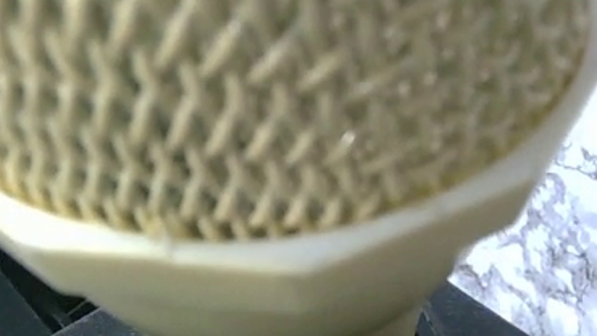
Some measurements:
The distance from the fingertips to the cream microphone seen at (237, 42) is 10.4 centimetres.
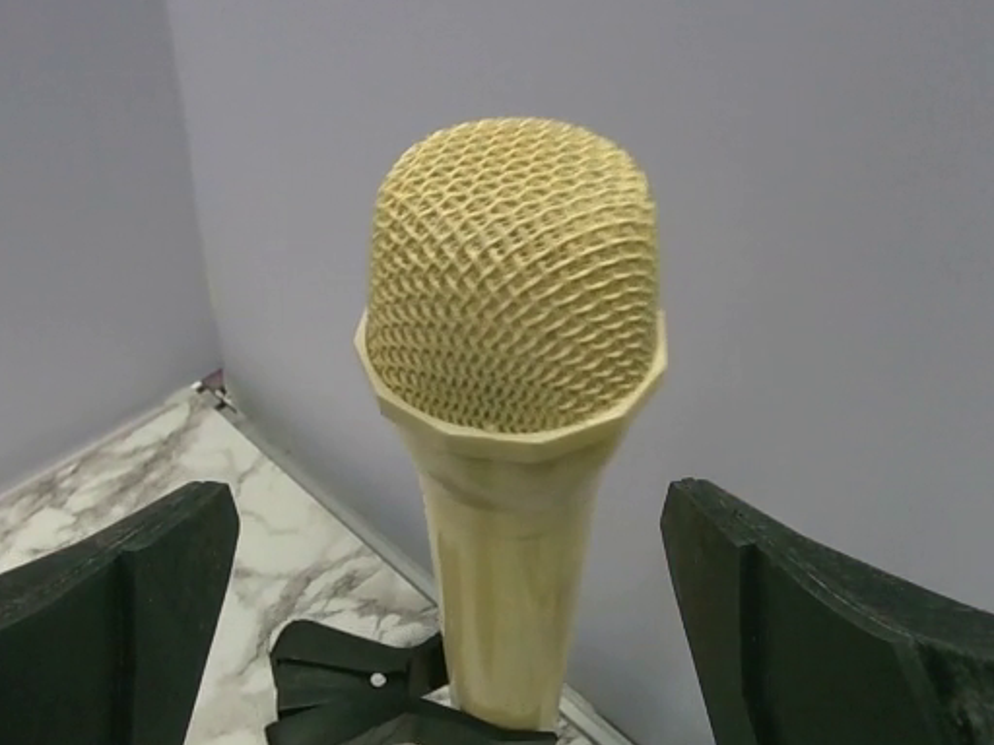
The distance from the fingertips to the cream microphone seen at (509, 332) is 5.6 centimetres.
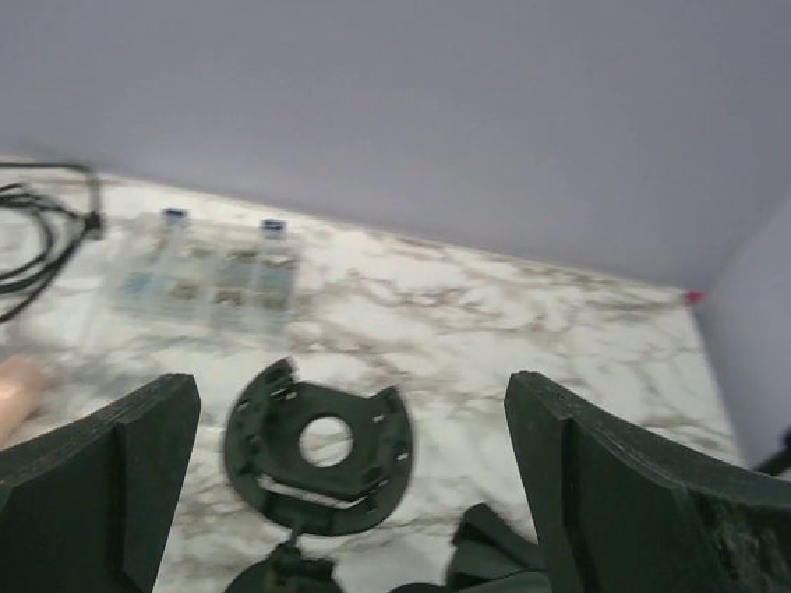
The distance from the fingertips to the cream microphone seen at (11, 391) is 44.6 centimetres.
